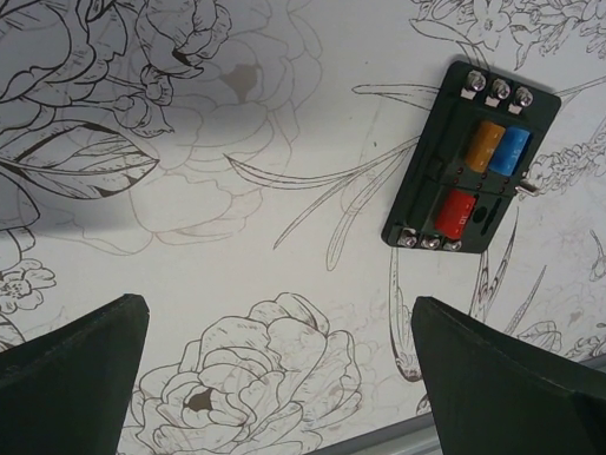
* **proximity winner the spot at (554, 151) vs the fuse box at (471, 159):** The fuse box at (471, 159)
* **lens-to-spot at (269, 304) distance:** 21.5 cm
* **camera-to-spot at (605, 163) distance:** 27.1 cm
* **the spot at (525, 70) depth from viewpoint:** 21.4 cm
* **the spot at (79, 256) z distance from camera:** 16.6 cm
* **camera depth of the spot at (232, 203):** 18.3 cm
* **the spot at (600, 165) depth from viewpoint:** 27.0 cm
